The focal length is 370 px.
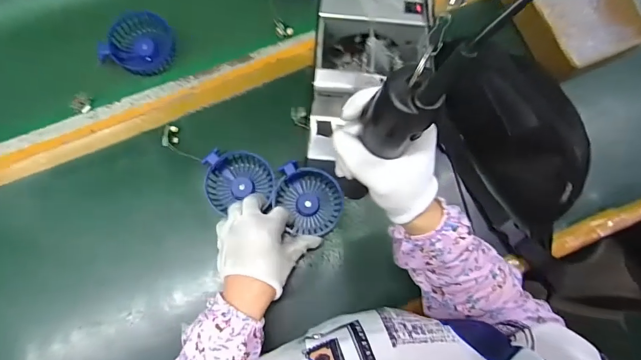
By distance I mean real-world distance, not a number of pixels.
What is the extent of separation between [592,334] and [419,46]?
1.446m

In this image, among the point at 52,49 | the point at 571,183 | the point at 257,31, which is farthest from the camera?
the point at 257,31

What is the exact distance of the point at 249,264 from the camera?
40.9 centimetres

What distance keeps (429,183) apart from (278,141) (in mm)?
322

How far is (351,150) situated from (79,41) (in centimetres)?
58.8

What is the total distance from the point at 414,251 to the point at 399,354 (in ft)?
0.351

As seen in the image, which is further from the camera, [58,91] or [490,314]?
[58,91]

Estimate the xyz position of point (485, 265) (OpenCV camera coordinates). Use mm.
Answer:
(163, 86, 371)

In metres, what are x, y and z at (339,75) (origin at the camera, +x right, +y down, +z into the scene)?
(0.018, -0.105, 0.386)

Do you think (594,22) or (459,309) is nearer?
(459,309)

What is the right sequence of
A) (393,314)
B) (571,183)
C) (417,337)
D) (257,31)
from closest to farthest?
(417,337) < (393,314) < (571,183) < (257,31)

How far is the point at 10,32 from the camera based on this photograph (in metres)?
0.567

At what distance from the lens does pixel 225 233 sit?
0.431 meters

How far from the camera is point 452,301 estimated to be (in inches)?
14.97

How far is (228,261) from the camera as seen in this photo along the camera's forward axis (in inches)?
16.30

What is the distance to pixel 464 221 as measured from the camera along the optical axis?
35.0 cm

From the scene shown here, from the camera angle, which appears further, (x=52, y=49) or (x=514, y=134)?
(x=52, y=49)

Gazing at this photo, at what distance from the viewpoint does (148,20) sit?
0.546m

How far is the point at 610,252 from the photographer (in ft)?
2.828

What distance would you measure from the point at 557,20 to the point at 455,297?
0.449m

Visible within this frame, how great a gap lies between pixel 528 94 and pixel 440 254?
0.890ft

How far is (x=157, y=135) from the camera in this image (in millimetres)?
516

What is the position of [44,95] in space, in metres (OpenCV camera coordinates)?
(-0.464, -0.142, 0.612)
